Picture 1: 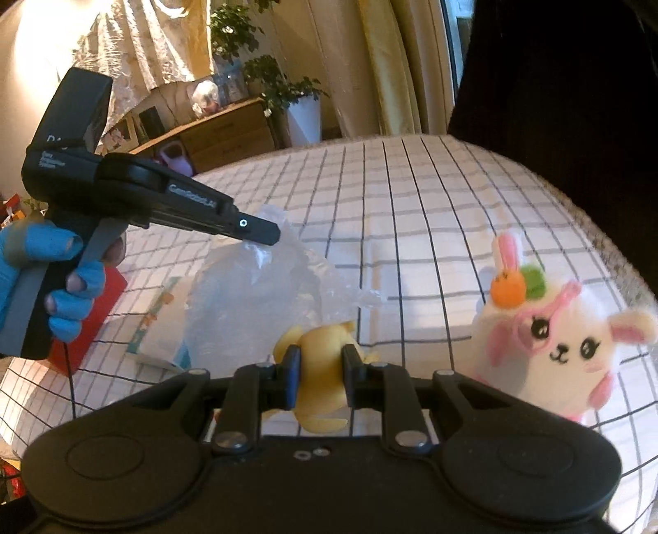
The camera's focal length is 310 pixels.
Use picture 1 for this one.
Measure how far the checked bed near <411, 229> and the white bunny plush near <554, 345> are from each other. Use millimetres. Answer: 232 millimetres.
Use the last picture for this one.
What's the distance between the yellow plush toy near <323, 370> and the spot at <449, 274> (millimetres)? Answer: 195 millimetres.
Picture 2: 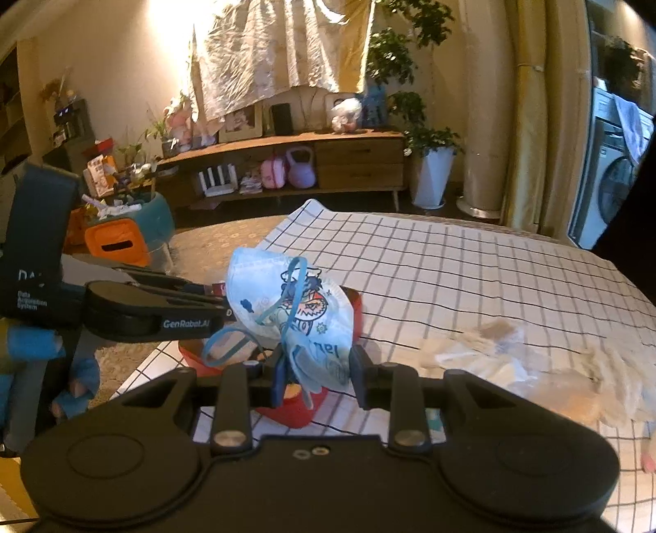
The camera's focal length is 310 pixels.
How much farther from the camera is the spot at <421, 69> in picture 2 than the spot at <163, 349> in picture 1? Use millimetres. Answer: 1168 millimetres.
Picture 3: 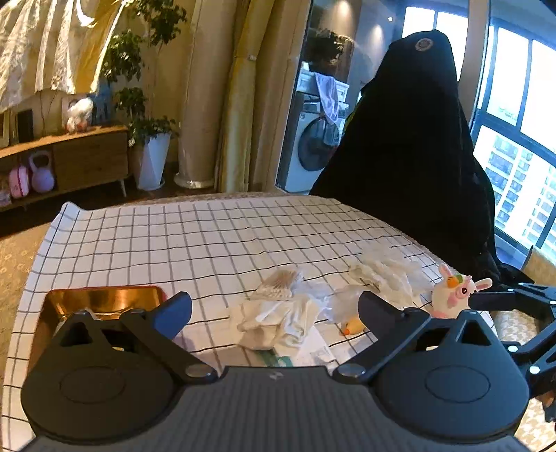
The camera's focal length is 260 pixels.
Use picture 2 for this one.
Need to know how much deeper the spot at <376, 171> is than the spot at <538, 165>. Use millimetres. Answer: 453 millimetres.
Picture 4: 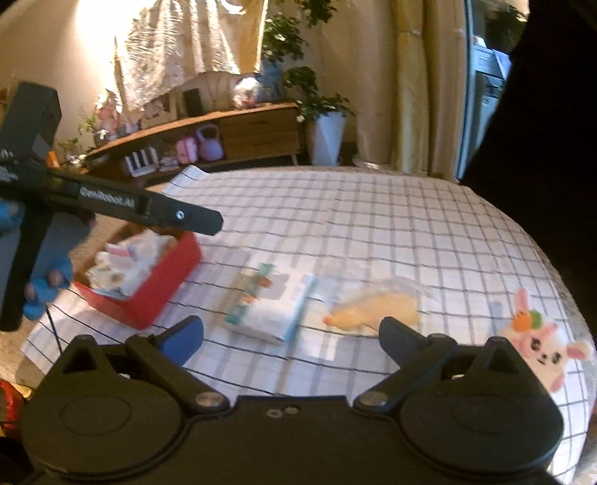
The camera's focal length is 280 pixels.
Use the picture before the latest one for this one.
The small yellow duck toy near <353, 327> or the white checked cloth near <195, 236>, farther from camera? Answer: The white checked cloth.
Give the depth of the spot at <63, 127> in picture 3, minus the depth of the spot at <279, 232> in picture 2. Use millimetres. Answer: 500 millimetres.
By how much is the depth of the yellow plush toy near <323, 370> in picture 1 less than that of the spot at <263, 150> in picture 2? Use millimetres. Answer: 1646 millimetres.
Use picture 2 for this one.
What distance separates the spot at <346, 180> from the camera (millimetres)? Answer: 1743 millimetres.
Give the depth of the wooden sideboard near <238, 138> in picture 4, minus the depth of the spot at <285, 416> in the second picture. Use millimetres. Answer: 1408 millimetres.
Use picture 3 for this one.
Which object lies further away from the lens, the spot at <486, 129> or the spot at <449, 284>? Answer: The spot at <486, 129>.
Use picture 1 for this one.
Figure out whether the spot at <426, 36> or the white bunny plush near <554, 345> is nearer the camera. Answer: The white bunny plush near <554, 345>.
